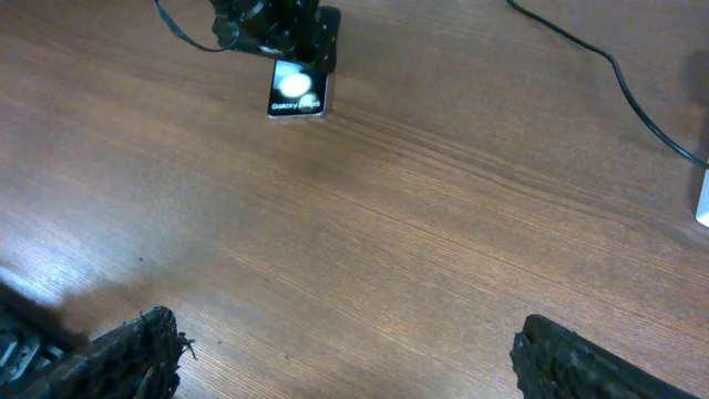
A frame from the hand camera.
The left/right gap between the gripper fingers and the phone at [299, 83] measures 6.5 cm left.
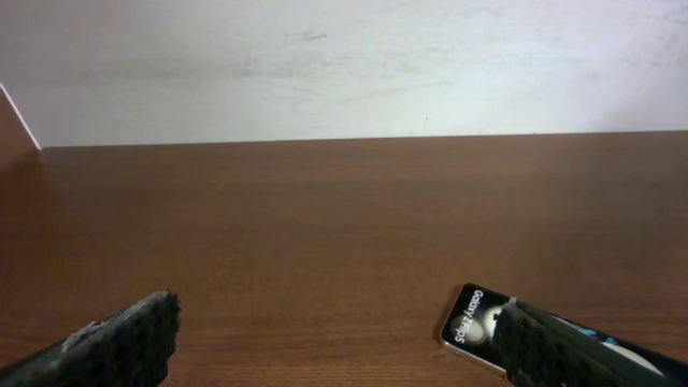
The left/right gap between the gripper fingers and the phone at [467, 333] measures 9.6 cm right.
